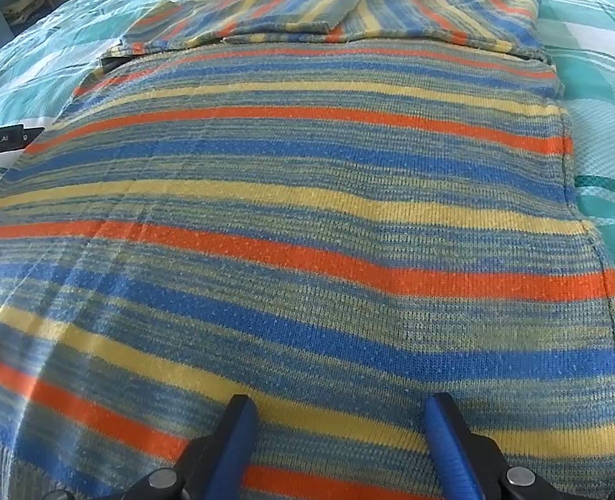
| how much farther the surface at (491, 44) is than the surface at (352, 278) | 91 millimetres |
| the surface at (107, 209) vs the striped knit sweater seen at (284, 226) closest | the striped knit sweater seen at (284, 226) |
| camera depth of the surface at (428, 424) | 93 millimetres |
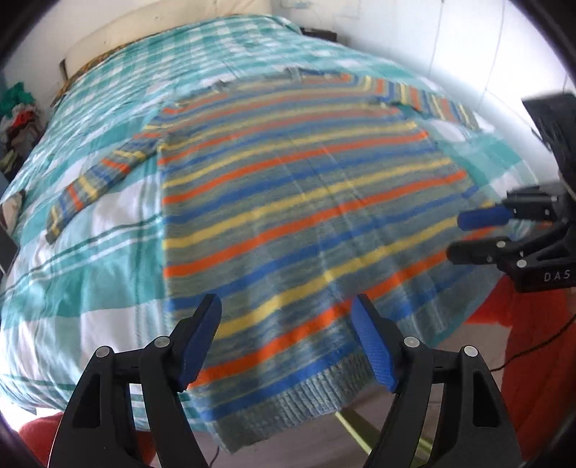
| the surface at (150, 193) vs the surface at (326, 260) closest | the surface at (326, 260) |
| camera depth of the striped sweater seen at (305, 201) | 195 millimetres |
